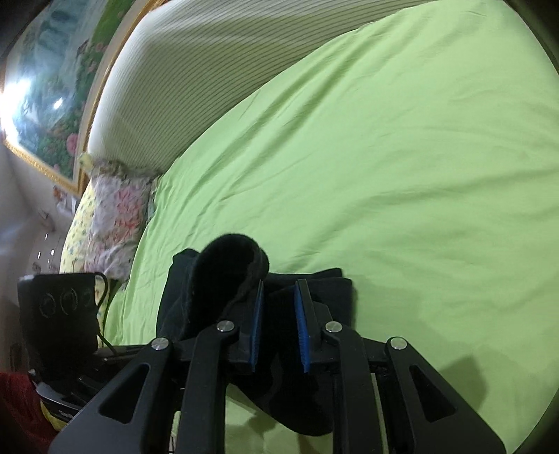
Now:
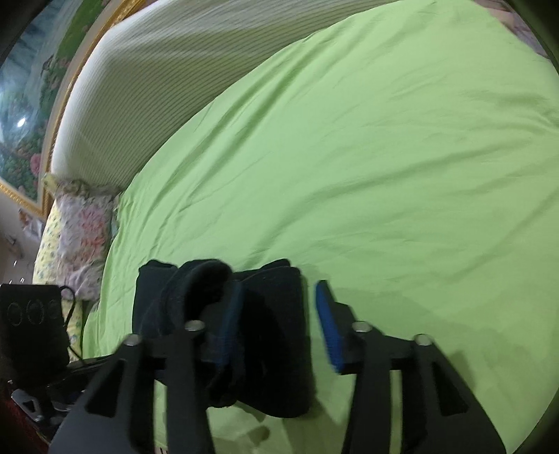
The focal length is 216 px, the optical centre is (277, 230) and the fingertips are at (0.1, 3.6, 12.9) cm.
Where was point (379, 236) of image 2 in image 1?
[438, 255]
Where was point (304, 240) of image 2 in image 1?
[357, 249]
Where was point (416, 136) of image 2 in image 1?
[480, 146]
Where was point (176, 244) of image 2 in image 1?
[214, 234]
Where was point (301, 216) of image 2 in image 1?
[356, 221]
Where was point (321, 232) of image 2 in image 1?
[376, 243]
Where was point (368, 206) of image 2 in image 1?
[429, 220]
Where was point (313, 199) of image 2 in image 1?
[369, 204]
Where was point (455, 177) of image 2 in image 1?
[517, 198]
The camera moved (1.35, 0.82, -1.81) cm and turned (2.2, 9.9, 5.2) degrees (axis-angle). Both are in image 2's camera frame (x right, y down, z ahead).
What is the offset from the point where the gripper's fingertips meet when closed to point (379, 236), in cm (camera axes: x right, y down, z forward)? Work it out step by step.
In image 1: (438, 255)
Lens distortion: large, but it mostly cancels out here
With the camera's turn undone = (438, 255) rotated by (-2.2, -9.9, -5.2) degrees = (388, 249)
Parallax in y = 249 - 236 = 13 px
Pixels from centre = 249 - 230 = 19 px
Depth = (focal length × move down - pixels from centre × move ahead) / parallax = (216 × 0.82 - 19 × (-1.81)) / 13 = (177.12 - (-34.39)) / 13 = 211.51 / 13 = 16.3 cm
Right of the camera ≈ 8.5 cm
Down from the camera ≈ 0.6 cm
From the fingertips = (right, down, depth) - fingertips = (8.5, 0.6, 16.3) - (0.1, 3.6, 12.9) = (8.4, -3.0, 3.4) cm
Between the fingers? no
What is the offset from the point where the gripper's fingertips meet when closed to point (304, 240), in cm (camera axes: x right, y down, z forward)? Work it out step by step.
In image 1: (357, 249)
Lens distortion: too large to triangulate
Depth by eye ≈ 19.9 cm
Right of the camera = (x - centre x) × depth / focal length = (304 - 277) × 19.9 / 216 = 2.5 cm
Down from the camera = (y - centre y) × depth / focal length = (240 - 230) × 19.9 / 216 = 0.9 cm
From the fingertips = (right, down, depth) - fingertips = (2.5, 0.9, 19.9) - (0.1, 3.6, 12.9) = (2.4, -2.7, 7.0) cm
Between the fingers? no
